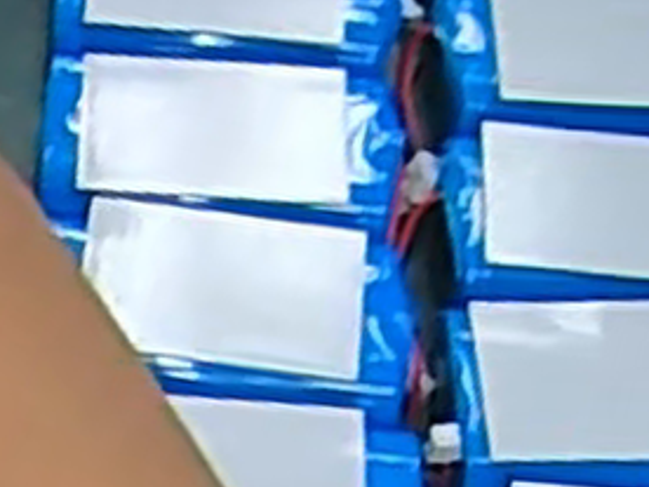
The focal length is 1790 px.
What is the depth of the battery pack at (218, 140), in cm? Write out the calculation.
Opposite edges: (40, 131), (403, 147)
Real span ≈ 6.9 cm
Span in the image = sqrt((403 - 40)^2 + (147 - 131)^2) = 363 px
Depth = focal length * real span / span in the image = 1790 * 6.9 / 363 = 34.0 cm
